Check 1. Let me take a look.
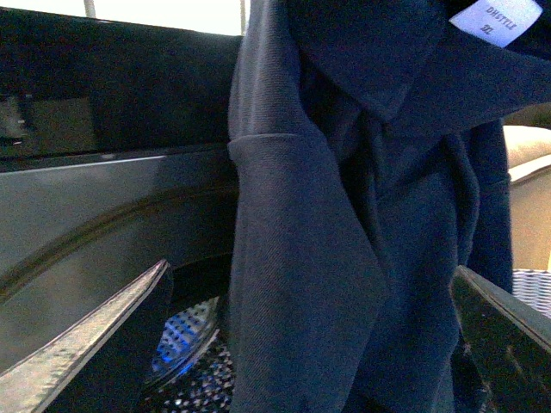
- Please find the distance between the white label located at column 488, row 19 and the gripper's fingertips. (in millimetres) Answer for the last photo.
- around 136 mm
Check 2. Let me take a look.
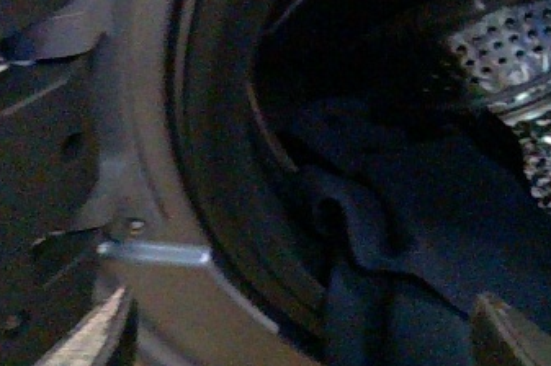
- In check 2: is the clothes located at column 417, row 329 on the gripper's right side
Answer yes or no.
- yes
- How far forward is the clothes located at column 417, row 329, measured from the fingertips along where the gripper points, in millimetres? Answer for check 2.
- around 190 mm
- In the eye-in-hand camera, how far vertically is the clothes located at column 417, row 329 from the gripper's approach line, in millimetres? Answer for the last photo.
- 176 mm down
